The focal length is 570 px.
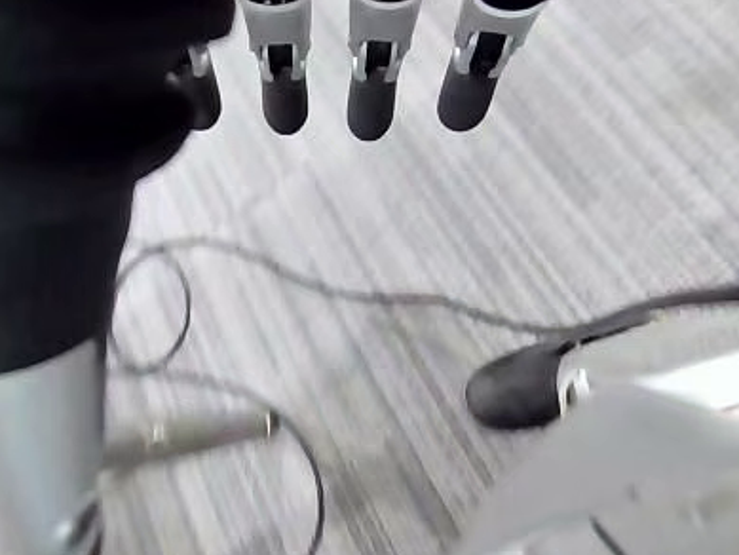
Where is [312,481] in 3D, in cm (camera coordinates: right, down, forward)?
(-6.3, 21.9, 63.1)

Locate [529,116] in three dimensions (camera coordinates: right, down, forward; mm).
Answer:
(168, -173, 640)

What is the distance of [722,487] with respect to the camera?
0.703ft

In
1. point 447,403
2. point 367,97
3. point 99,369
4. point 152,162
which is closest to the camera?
point 152,162

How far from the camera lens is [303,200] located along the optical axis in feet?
2.269

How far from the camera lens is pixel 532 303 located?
0.610 meters

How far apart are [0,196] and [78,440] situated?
8.3 centimetres

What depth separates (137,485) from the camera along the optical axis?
0.675 meters

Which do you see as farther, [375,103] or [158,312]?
[158,312]

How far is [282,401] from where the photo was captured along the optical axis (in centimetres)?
65.5

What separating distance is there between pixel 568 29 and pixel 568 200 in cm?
19.1

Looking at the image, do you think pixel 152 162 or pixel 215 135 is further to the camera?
pixel 215 135

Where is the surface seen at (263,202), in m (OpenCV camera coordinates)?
(-0.134, -0.095, 0.707)

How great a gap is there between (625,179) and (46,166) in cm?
62.6

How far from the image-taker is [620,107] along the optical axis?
24.38 inches

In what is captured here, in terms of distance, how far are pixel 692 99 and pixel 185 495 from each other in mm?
679

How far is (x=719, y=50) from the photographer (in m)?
0.604

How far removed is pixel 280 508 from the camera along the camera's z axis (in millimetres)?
633

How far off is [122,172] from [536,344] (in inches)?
22.31

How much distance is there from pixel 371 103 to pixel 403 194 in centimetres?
46.9

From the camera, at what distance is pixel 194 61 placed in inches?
5.93

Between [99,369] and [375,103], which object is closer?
[99,369]

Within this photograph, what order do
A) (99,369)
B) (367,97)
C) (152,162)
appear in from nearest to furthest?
(152,162) → (99,369) → (367,97)
